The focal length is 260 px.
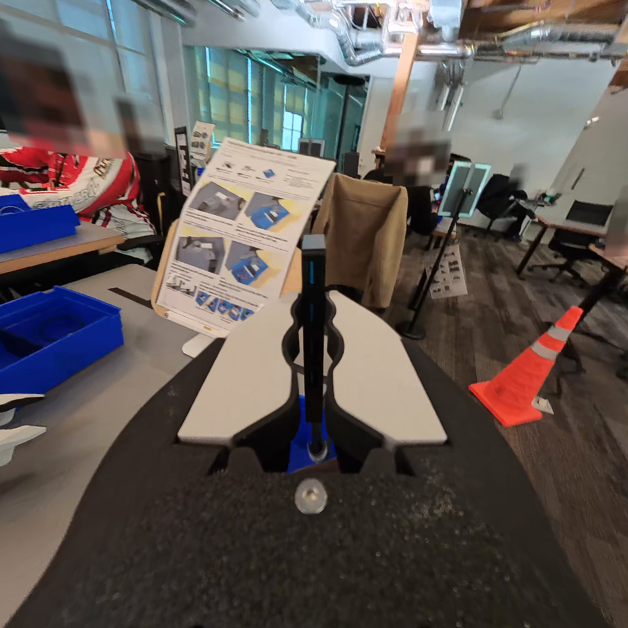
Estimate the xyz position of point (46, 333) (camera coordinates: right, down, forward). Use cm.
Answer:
(-66.0, 4.8, 65.1)

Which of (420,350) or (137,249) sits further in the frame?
(137,249)

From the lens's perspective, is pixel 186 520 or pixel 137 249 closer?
pixel 186 520

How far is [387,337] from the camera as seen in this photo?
9.6cm

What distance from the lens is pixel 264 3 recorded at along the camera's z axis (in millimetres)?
4154

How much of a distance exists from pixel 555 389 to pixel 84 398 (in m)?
2.507

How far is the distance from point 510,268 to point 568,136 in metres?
2.974

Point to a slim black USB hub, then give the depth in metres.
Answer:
(313,326), 0.128 metres

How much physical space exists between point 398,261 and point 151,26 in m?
6.606

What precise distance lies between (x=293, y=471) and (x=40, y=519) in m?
0.360

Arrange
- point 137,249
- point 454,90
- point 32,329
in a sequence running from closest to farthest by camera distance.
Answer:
1. point 32,329
2. point 137,249
3. point 454,90

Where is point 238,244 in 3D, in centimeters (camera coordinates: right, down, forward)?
(-15.6, -14.5, 54.8)

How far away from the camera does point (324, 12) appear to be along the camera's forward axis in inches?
147.81

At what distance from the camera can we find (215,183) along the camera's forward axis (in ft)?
1.932

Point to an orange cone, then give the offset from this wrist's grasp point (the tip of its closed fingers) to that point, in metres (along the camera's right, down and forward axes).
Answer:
[530, 370], offset (1.180, 0.319, 1.295)

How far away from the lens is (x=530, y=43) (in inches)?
141.76

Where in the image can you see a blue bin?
(57, 336)

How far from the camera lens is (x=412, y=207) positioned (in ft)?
6.320

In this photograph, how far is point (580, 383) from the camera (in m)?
1.898

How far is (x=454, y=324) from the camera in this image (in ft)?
7.746
